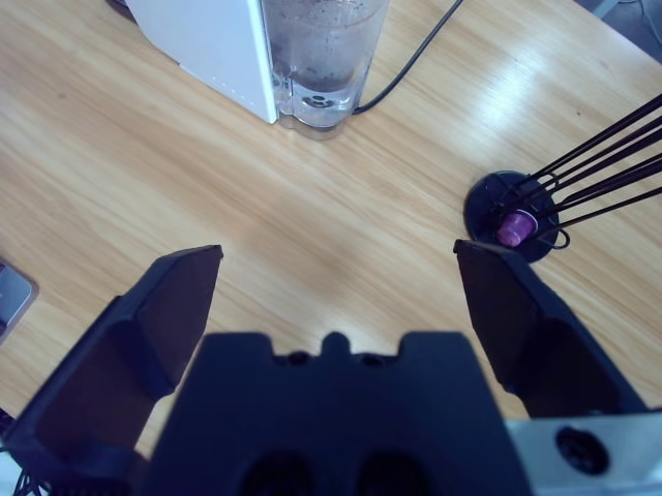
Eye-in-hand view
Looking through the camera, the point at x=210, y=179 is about 0.325 meters away.
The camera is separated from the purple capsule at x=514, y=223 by 0.304 meters.
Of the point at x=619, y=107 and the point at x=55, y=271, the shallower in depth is the point at x=55, y=271.
